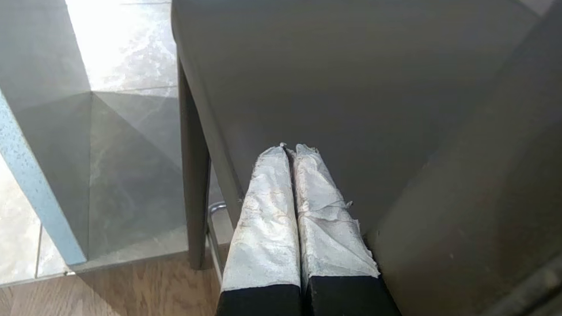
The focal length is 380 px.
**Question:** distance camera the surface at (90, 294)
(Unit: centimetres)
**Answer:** around 72.2 cm

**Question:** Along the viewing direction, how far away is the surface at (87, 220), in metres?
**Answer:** around 0.833 m

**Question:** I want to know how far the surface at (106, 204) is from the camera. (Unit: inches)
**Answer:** around 34.6 in

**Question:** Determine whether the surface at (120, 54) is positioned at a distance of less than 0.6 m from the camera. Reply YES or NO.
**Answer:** NO

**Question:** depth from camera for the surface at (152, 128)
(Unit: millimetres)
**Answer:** around 1086 mm

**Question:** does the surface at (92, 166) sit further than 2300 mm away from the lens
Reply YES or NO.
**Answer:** NO

